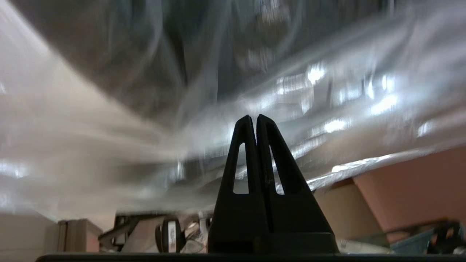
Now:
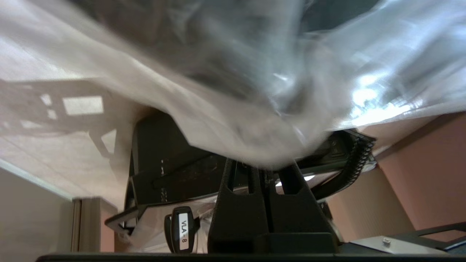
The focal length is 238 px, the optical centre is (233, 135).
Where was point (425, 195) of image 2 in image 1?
[395, 207]
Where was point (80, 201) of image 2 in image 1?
[66, 223]
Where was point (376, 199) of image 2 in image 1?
[352, 213]
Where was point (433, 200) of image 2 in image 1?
[402, 211]
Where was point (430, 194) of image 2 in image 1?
[399, 206]
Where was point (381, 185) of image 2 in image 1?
[357, 198]
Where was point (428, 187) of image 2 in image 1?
[397, 200]
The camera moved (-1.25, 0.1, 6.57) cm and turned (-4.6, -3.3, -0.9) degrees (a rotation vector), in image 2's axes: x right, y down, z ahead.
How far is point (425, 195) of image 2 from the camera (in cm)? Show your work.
Same point in image 1: (395, 207)
Lens distortion: small
Corrected for the turn = (395, 207) rotated by (4.6, 3.3, 0.9) degrees = (411, 192)
Shift in x = 411 - 425 = -14 px
Pixels from centre = 411 - 233 = 178 px
Depth = (focal length * move right - pixels from centre * move ahead) / shift = (238 * (-1.25) - 178 * 6.57) / (-14) = (-297.5 - 1169.46) / (-14) = -1466.96 / (-14) = 104.8 cm
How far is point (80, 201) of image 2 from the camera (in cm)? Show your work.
Same point in image 1: (66, 223)
Lens distortion: small
Corrected for the turn = (66, 223) rotated by (4.6, 3.3, 0.9) degrees = (88, 197)
Shift in x = 88 - 80 = 8 px, too small to triangulate
Estimated depth: about 82.0 cm
